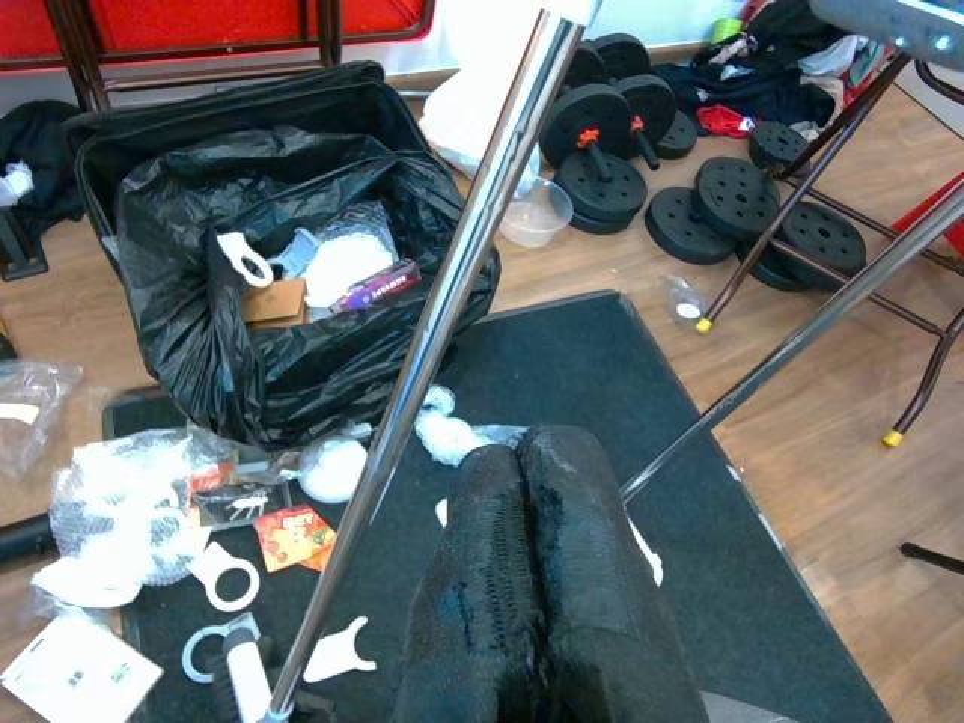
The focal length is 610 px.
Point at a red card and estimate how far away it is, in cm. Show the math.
Location: (285, 529)
Opposite edges: (294, 508), (294, 565)
Size in pixels = 565 − 508 = 57 px
Real size ≈ 7.0 cm
Depth = focal length × real size ÷ size in pixels = 610 × 7.0 ÷ 57 = 74.9 cm
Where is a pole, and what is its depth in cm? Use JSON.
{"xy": [436, 318], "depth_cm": 21.1}
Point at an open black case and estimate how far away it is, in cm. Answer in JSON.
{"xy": [225, 97], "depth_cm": 75.6}
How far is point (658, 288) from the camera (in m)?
1.176
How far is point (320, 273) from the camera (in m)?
0.839
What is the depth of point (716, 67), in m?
1.520
